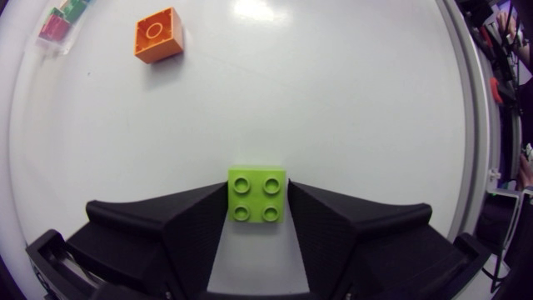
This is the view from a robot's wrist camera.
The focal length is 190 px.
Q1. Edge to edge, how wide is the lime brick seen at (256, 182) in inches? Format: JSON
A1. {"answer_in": 1.3}

